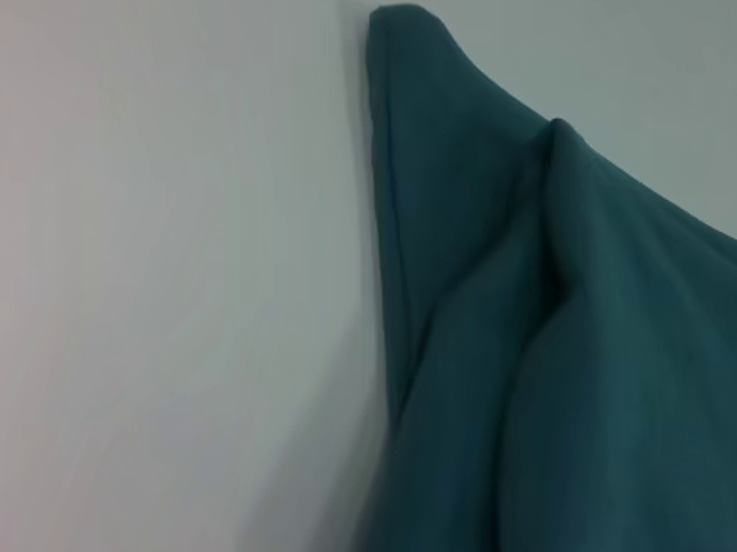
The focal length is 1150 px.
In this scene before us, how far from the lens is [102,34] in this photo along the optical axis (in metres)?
0.254

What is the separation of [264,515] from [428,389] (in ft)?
0.205

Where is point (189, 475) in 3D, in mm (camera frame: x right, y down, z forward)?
(-31, 35, 205)

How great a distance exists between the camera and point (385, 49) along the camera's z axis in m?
0.334

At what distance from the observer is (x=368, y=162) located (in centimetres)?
29.7

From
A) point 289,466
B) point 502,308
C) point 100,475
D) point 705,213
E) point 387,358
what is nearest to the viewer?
point 100,475

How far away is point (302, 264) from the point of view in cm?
25.7

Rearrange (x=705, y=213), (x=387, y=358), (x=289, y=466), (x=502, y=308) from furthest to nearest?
(x=705, y=213) > (x=502, y=308) > (x=387, y=358) > (x=289, y=466)

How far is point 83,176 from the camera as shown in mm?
227

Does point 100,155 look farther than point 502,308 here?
No

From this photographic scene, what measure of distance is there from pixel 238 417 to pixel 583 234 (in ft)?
0.498

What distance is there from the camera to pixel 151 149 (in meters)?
0.245

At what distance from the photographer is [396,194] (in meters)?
0.298

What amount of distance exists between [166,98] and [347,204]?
0.051m

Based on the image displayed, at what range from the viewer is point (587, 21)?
45.9 centimetres

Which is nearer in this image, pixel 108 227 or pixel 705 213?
pixel 108 227

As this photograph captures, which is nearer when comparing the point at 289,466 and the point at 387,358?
the point at 289,466

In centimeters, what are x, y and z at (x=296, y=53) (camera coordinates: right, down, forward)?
(-1.8, -5.8, 30.2)

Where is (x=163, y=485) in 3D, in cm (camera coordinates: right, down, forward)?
(-3.5, 3.6, 20.0)

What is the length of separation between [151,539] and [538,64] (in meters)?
0.257

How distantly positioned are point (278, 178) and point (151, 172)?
0.036 meters

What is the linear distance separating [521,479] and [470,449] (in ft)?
0.048

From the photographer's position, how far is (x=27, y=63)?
0.769ft
